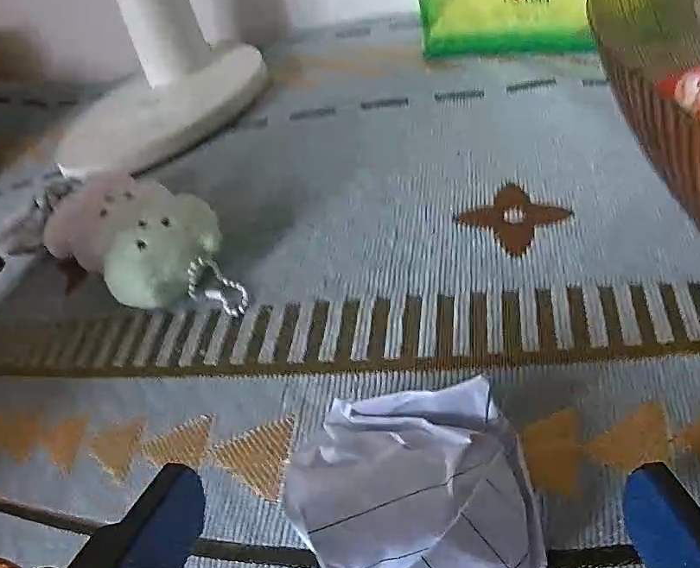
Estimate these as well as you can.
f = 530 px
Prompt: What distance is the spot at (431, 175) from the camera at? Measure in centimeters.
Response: 22.0

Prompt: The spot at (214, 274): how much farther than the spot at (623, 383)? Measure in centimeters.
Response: 7.4

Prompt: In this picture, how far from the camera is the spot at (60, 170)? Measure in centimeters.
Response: 30.4

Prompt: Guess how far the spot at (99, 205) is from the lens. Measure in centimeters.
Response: 21.0

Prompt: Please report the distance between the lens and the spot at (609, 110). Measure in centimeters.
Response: 22.6

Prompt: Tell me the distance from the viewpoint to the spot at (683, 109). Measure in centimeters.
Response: 8.9

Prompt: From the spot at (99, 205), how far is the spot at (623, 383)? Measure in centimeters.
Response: 20.8

